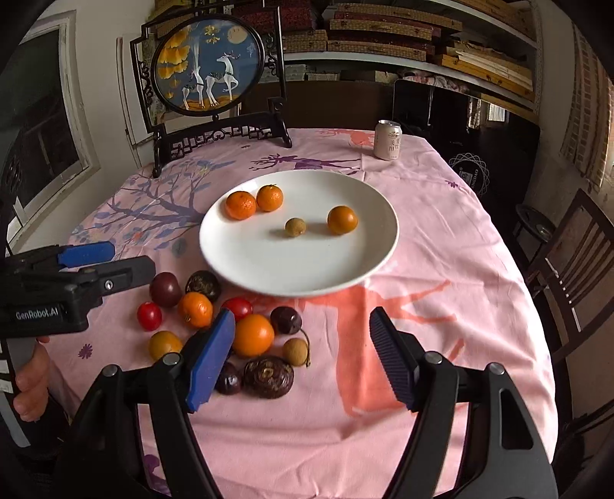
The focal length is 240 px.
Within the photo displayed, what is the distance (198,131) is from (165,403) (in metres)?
0.675

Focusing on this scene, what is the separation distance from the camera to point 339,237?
304 millimetres

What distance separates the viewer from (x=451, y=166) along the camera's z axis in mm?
1053

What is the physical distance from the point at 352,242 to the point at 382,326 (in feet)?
0.663

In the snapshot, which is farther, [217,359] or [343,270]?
[343,270]

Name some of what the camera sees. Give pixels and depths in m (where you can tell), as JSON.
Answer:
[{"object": "wooden chair", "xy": [576, 253]}, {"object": "drink can", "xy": [388, 139], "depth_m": 0.473}, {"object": "longan", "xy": [296, 227], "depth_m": 0.298}, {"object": "white plate", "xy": [269, 269], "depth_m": 0.271}, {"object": "framed round deer screen", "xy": [209, 65], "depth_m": 0.438}]

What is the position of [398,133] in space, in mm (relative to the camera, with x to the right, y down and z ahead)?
(218, -270, 465)

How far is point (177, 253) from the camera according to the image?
0.303 metres

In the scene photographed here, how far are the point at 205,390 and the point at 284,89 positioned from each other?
67.9cm

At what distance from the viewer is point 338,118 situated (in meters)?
1.108

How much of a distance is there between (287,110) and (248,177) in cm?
94.6

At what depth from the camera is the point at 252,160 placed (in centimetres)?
51.8

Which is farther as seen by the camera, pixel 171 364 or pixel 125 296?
pixel 125 296

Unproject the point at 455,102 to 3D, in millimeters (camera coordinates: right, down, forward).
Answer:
(1692, -1650, 1835)

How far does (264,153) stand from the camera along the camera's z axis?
54.8 centimetres

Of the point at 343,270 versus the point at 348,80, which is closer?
the point at 343,270

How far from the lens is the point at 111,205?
0.437 m

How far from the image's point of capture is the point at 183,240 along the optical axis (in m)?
0.324
